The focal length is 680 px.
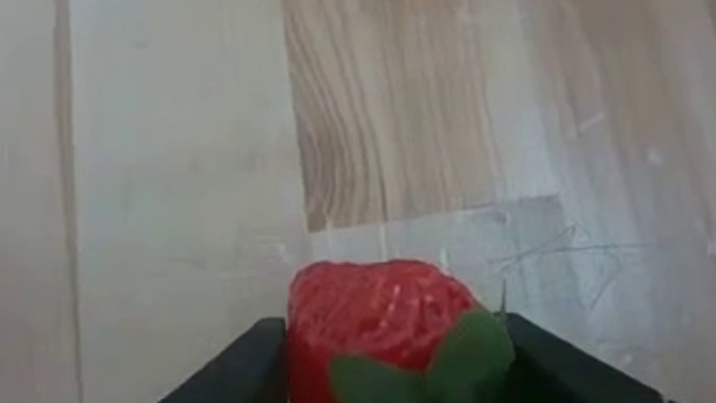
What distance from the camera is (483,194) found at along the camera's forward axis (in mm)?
120

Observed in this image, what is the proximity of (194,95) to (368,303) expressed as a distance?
61 mm

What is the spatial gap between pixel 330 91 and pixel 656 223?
0.061 metres

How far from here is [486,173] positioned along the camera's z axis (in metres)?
0.121

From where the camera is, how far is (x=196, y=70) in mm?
132

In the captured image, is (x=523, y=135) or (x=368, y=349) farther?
(x=523, y=135)

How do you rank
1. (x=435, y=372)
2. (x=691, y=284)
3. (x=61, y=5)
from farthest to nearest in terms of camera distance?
(x=61, y=5) → (x=691, y=284) → (x=435, y=372)

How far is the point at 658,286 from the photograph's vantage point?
11.3 cm

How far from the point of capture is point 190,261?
4.79 inches

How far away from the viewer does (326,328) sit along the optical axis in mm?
92

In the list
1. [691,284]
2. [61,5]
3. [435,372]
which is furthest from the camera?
[61,5]

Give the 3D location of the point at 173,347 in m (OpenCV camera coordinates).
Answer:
(-0.033, 0.026, 0.118)

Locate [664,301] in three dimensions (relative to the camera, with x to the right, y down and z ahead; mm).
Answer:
(50, 16, 112)

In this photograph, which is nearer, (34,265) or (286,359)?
(286,359)

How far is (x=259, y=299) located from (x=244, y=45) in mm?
50

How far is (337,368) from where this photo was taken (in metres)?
0.088

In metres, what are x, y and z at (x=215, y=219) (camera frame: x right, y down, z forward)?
(-0.026, 0.003, 0.123)

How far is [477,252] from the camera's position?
0.117 m

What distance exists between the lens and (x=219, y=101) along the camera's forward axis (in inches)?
5.10

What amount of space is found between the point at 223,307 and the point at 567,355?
0.059 m

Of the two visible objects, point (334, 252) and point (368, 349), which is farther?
point (334, 252)

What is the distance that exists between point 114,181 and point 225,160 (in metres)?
0.022
